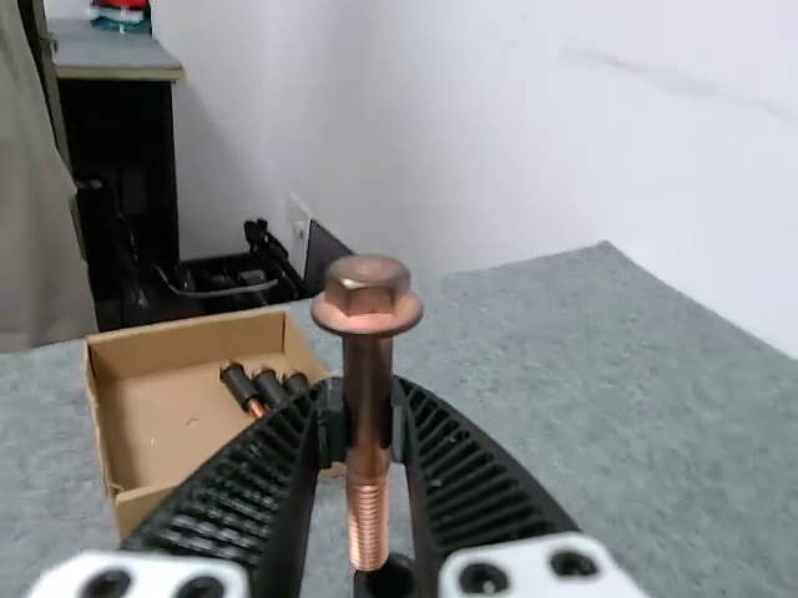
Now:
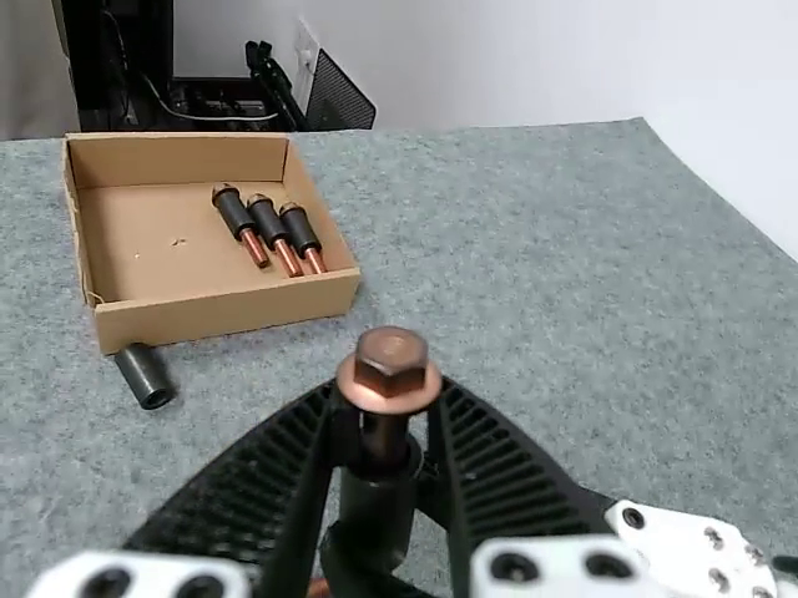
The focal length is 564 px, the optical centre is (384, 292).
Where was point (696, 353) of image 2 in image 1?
[703, 459]
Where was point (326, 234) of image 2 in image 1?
hidden
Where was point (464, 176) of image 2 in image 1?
[451, 318]
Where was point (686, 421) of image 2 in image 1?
[707, 533]
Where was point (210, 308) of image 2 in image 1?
hidden
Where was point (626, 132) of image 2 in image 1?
[596, 256]
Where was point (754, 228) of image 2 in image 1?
[736, 327]
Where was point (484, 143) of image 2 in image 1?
[465, 286]
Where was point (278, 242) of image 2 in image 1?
hidden
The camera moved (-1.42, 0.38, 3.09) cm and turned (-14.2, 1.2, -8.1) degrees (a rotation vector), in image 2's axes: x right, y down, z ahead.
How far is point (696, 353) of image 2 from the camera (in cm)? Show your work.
In image 1: (703, 459)
Lens distortion: small
Without the rotation = (703, 459) rotated by (14.2, -1.2, 8.1) degrees = (657, 353)
Parallax in x = 657 - 696 = -39 px
Pixels from centre = 657 - 384 = 273 px
Depth = (focal length · move right - pixels from centre · move ahead) / parallax = (564 · (-1.42) - 273 · 3.09) / (-39) = (-800.88 - 843.57) / (-39) = -1644.45 / (-39) = 42.2 cm
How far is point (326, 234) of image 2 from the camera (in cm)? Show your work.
In image 1: hidden, so can't triangulate
Depth by eye ≈ 39.0 cm
